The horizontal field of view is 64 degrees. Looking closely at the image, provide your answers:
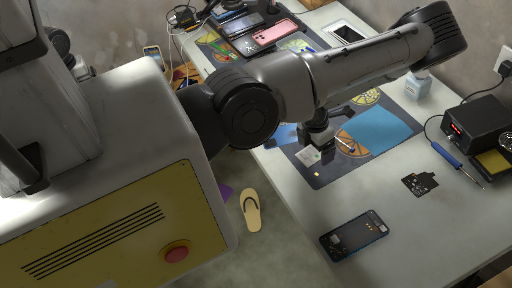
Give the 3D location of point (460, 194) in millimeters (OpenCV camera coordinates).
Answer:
(520, 128, 1045)

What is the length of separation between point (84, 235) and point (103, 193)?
0.06m

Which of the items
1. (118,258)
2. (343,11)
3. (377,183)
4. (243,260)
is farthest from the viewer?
(243,260)

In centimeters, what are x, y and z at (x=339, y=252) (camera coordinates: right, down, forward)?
(20.1, 26.1, 98.9)

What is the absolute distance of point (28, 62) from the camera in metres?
0.33

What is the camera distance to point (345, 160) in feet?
3.80

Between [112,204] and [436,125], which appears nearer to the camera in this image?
[112,204]

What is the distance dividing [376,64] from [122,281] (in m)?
0.49

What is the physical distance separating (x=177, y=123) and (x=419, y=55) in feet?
1.45

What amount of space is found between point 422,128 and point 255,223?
3.123 ft

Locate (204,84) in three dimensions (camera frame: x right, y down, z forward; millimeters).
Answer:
(-74, -85, 589)

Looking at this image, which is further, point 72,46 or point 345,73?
point 72,46

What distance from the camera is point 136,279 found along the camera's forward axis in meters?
0.56

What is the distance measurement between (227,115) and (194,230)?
6.24 inches

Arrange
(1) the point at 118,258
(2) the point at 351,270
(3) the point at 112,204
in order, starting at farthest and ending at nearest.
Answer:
(2) the point at 351,270 > (1) the point at 118,258 > (3) the point at 112,204

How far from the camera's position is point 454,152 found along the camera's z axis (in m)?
1.13

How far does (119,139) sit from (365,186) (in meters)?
0.80

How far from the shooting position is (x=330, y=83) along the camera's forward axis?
606 millimetres

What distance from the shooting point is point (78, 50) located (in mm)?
1725

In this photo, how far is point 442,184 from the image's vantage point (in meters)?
1.07

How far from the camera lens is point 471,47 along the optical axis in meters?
1.15

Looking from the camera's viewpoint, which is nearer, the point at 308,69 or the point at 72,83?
the point at 72,83

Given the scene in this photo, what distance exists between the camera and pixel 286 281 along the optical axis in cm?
172.6
